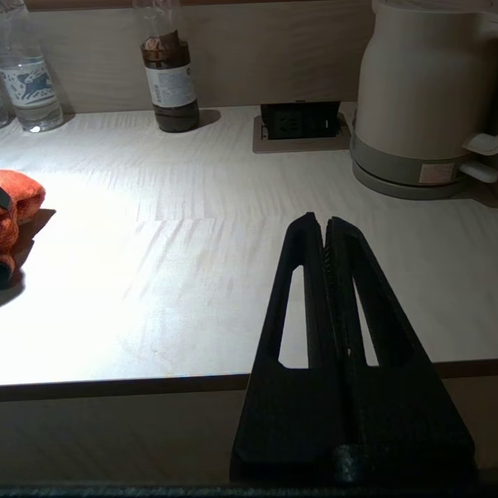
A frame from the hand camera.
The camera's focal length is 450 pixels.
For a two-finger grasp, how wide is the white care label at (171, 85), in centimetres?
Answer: About 6.0 cm.
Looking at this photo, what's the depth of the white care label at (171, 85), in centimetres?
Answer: Maybe 61.1 cm.
